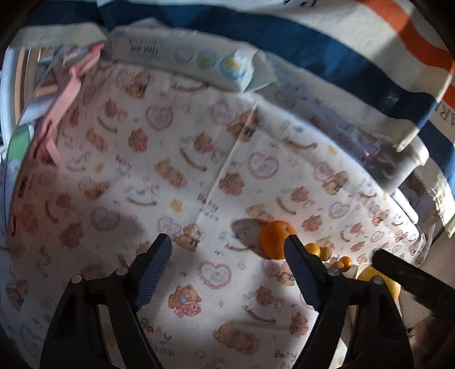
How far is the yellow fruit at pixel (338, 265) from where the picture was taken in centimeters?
22.0

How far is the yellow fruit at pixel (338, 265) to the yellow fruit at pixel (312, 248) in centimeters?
6.9

